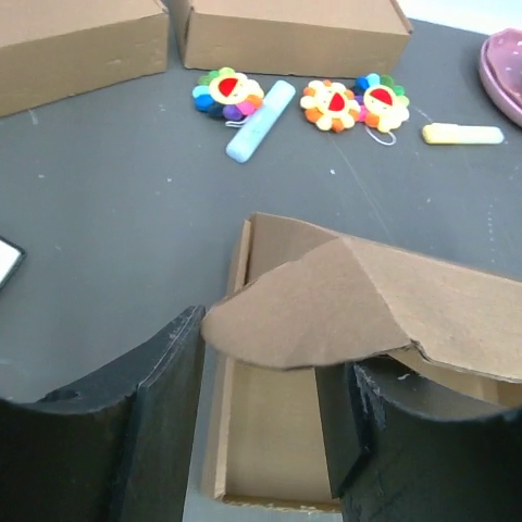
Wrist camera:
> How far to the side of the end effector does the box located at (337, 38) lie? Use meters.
0.086 meters right
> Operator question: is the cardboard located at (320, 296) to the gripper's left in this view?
Nope
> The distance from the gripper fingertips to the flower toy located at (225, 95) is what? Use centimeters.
33.1 centimeters
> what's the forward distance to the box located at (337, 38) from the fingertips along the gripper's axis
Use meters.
0.402 meters
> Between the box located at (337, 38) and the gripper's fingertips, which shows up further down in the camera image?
The gripper's fingertips
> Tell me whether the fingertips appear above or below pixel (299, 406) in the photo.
Above
